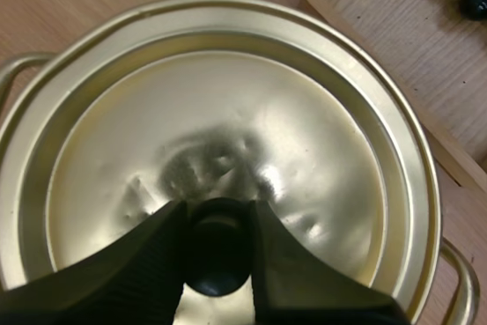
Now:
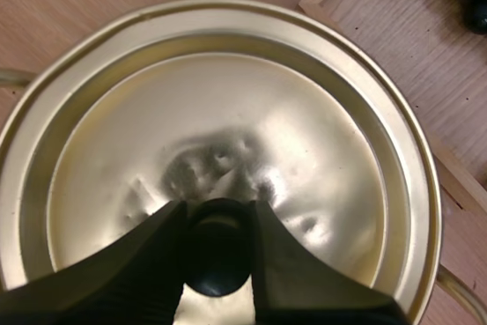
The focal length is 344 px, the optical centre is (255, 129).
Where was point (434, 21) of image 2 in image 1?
[432, 9]
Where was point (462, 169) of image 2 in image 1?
[457, 147]
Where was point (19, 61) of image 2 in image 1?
[57, 51]
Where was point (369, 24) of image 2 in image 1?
[370, 13]
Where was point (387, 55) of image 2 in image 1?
[387, 42]
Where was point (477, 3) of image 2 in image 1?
out of view
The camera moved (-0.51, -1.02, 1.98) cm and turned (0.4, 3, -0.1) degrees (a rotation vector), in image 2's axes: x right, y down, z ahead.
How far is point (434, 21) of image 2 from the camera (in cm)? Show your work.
In image 1: (432, 9)
Lens distortion: small
With the camera's turn undone = (432, 9) rotated by (-0.4, -3, 0.1) degrees = (410, 15)
Disparity in x = 410 - 434 = -24 px
Pixels from centre = 410 - 255 = 155 px
Depth = (focal length * move right - pixels from centre * move ahead) / disparity = (344 * (-0.51) - 155 * 1.98) / (-24) = (-175.44 - 306.9) / (-24) = -482.34 / (-24) = 20.1 cm
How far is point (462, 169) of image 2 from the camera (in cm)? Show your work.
In image 1: (457, 147)
Lens distortion: small
With the camera's turn undone = (457, 147) rotated by (-0.4, -3, 0.1) degrees = (434, 149)
Disparity in x = 434 - 462 = -28 px
Pixels from centre = 434 - 255 = 179 px
Depth = (focal length * move right - pixels from centre * move ahead) / disparity = (344 * (-0.51) - 179 * 1.98) / (-28) = (-175.44 - 354.42) / (-28) = -529.86 / (-28) = 18.9 cm
